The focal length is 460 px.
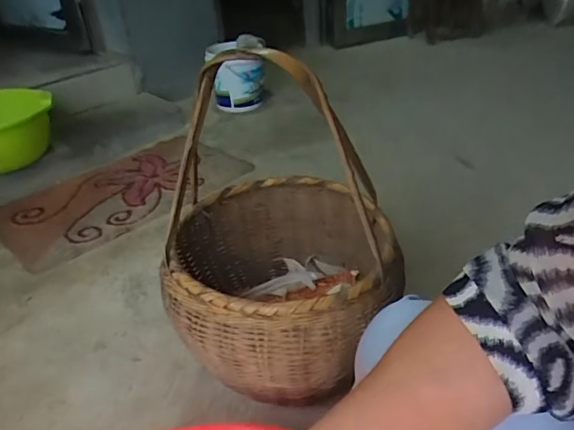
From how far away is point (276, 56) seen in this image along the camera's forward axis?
60.6 centimetres

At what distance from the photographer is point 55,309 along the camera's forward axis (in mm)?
1119

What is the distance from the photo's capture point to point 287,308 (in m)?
0.63

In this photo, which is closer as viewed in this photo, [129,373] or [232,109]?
[129,373]

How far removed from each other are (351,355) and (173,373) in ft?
1.35

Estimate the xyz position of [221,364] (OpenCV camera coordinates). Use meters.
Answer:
(-0.099, 0.226, 0.696)

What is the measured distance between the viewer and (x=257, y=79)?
7.393ft

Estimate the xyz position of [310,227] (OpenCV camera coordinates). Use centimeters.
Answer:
(5.2, 2.8, 103.9)

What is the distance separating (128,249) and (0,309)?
0.34 meters

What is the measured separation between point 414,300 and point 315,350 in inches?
10.65

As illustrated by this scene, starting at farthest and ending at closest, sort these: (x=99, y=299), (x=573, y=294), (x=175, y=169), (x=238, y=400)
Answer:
(x=175, y=169), (x=99, y=299), (x=238, y=400), (x=573, y=294)

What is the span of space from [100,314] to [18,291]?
0.26m

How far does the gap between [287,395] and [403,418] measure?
0.50 meters

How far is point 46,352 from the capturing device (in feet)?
3.29

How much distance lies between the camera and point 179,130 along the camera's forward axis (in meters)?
2.14

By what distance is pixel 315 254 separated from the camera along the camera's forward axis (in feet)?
3.30

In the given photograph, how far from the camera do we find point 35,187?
5.102 ft

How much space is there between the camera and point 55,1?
194.2 cm

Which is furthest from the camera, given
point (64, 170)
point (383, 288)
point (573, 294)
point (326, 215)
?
point (64, 170)

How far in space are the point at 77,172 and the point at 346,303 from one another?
1246 mm

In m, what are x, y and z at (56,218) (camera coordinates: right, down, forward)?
(-0.705, 0.012, 1.409)

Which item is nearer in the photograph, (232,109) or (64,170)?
(64,170)

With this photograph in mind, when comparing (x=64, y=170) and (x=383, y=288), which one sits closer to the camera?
(x=383, y=288)
